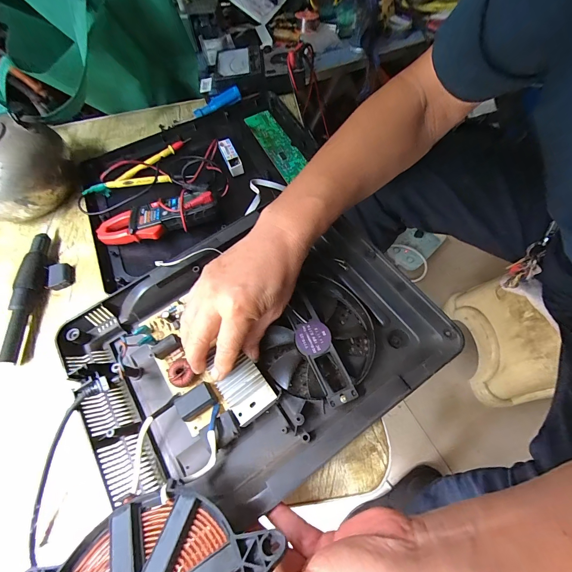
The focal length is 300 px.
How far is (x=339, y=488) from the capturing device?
0.287 metres

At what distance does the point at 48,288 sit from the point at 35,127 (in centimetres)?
23.7

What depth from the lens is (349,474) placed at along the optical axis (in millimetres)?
291

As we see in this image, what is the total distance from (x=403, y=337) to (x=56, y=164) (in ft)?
1.810

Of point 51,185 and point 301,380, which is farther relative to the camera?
point 51,185

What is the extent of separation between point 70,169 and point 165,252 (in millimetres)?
213

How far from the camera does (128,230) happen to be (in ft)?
1.354

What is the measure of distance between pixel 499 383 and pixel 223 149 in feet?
2.461

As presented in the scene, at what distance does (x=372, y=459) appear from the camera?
0.295 m

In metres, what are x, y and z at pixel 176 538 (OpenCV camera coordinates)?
(-0.080, 0.185, 0.220)

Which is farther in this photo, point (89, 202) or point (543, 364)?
point (543, 364)

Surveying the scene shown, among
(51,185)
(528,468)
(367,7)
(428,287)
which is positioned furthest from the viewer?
(428,287)

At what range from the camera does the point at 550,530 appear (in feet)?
0.572

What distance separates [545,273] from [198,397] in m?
0.550

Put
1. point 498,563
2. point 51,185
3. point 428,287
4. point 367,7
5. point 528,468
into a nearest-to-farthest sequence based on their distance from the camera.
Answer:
point 498,563
point 528,468
point 51,185
point 367,7
point 428,287

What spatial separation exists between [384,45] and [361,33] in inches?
3.64

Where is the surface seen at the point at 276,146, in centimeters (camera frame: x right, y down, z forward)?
(-1.6, -22.7, 49.1)

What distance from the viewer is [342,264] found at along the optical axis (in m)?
0.373

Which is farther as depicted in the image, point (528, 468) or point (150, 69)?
point (150, 69)

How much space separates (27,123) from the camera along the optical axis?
0.430 m

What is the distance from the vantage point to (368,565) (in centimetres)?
16.2

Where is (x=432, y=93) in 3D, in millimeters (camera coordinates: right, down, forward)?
(149, -195, 305)

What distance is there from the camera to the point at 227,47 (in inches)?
23.32
